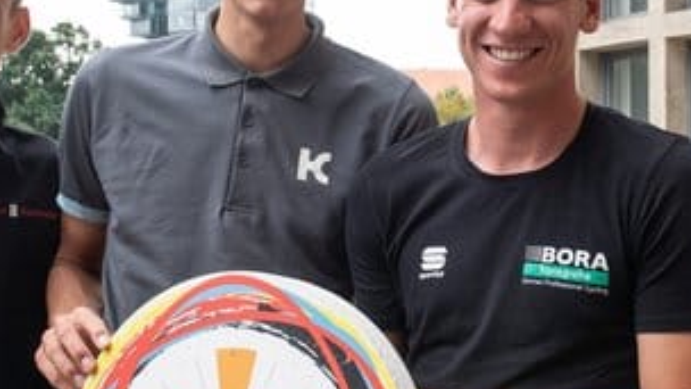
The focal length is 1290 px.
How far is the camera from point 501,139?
7.84ft

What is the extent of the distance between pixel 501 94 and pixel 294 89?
0.73m

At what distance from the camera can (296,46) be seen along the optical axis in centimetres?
300

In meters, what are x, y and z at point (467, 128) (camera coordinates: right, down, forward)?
(0.24, -0.13, 2.52)

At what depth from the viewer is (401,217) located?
96.5 inches

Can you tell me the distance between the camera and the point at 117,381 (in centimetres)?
234

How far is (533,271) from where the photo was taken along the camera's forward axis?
226cm

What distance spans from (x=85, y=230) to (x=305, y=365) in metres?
1.15

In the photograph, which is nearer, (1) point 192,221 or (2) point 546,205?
(2) point 546,205

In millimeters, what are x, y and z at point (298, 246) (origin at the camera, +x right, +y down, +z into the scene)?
(-99, 111, 2780)

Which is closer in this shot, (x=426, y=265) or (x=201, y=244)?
(x=426, y=265)

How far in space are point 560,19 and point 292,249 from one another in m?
0.82

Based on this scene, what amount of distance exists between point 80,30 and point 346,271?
4089cm

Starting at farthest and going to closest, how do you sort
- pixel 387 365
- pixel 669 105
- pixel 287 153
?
1. pixel 669 105
2. pixel 287 153
3. pixel 387 365

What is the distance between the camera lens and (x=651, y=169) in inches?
88.0

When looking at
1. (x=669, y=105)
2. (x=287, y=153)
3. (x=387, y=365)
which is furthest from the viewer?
(x=669, y=105)

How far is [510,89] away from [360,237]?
45cm

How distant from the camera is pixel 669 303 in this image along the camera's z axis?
85.7 inches

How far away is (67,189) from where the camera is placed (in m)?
3.17

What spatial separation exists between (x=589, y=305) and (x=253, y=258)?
0.82 meters

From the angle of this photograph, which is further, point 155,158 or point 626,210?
point 155,158

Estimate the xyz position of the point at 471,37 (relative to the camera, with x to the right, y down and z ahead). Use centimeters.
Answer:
(23, -28, 231)

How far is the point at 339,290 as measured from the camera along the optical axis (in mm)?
2796
